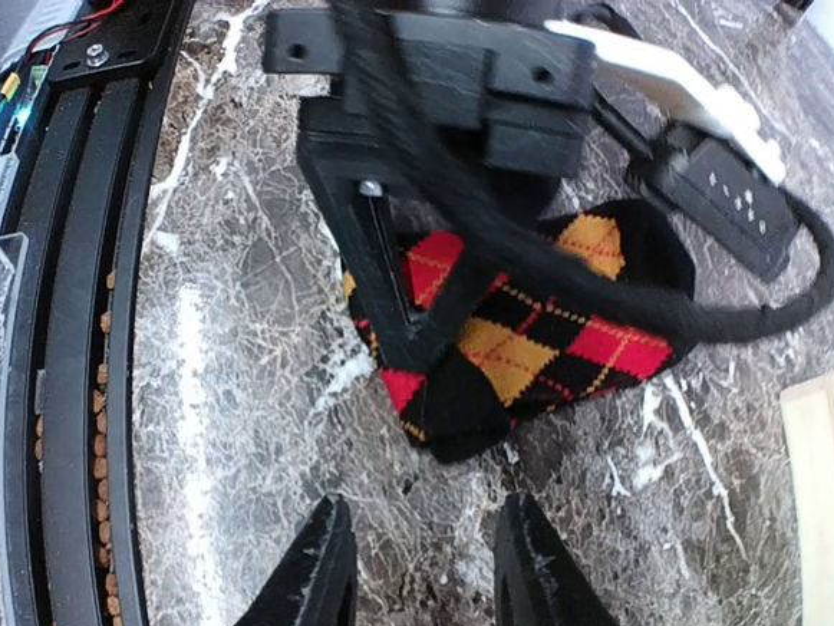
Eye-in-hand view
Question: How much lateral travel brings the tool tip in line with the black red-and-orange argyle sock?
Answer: 3.7cm right

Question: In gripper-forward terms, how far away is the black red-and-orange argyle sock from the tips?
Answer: around 9.3cm

